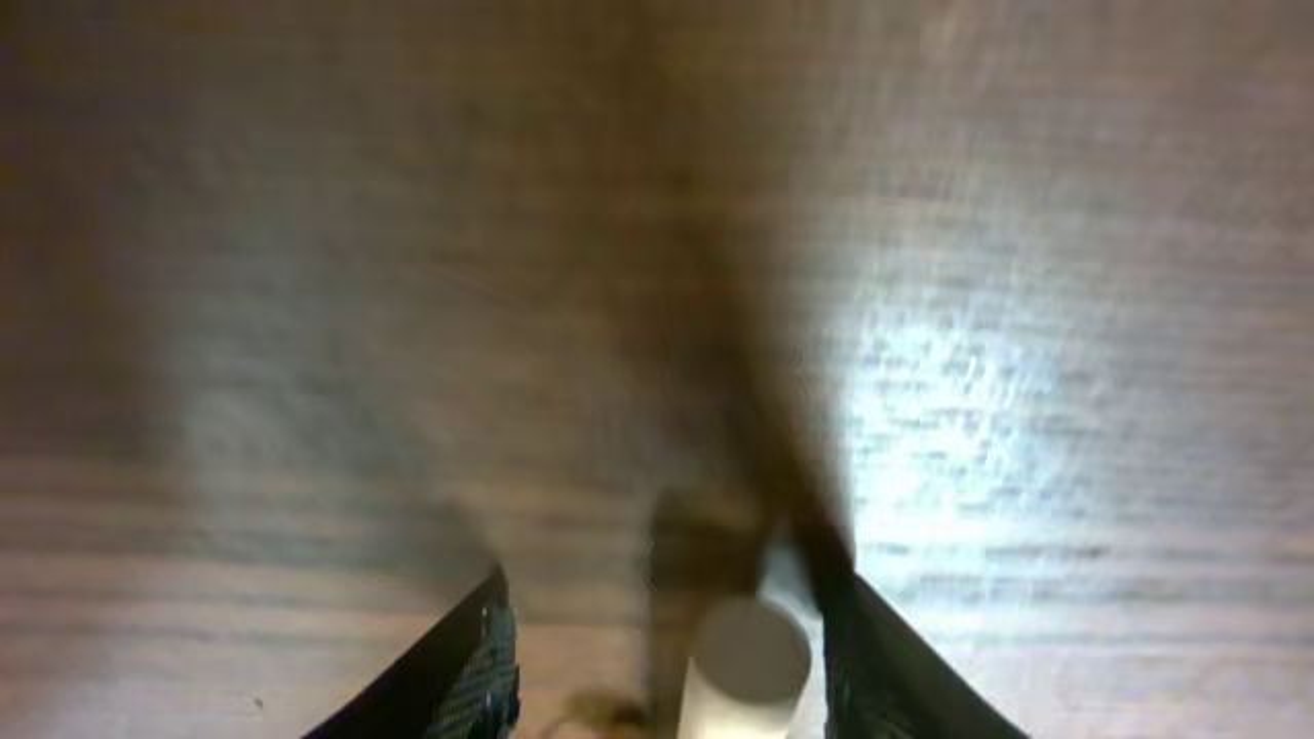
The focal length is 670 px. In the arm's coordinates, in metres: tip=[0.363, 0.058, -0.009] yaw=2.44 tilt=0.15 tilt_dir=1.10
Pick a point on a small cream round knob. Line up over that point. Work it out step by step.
Small cream round knob: at (750, 659)
Where the gripper would land: (649, 597)
Error right in the image ≈ 0.013 m
Error up in the image ≈ 0.000 m
Image right, in the arm's axes = (cos(yaw), sin(yaw)) = (cos(2.44), sin(2.44)) = (-0.764, 0.645)
Image up, in the arm's axes = (-sin(yaw), cos(yaw)) = (-0.645, -0.764)
Move = error right * image right + error up * image up = 0.013 * (-0.764, 0.645) + 0.000 * (-0.645, -0.764) = (-0.010, 0.008) m
Target = tip + move = (0.363, 0.058) + (-0.010, 0.008) = (0.353, 0.066) m
Length of the move = sqrt((-0.010)^2 + 0.008^2) = 0.013 m
Lined up before the move (within 0.02 m)? 0.013 < 0.02, so yes
